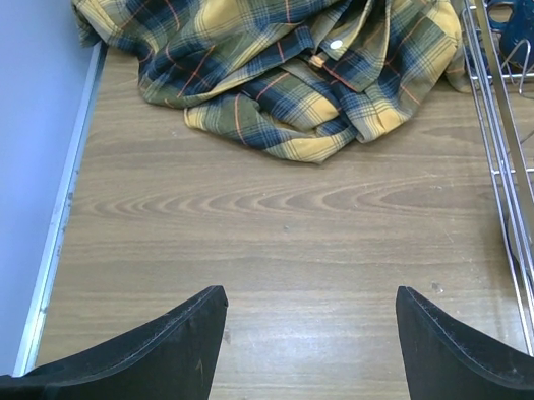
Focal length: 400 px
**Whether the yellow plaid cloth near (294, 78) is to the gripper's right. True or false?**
False.

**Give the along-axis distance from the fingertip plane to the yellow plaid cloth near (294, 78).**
31.4 cm.

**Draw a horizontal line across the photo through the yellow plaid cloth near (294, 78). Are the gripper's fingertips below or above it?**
Below.

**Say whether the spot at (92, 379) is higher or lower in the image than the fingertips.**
Lower.

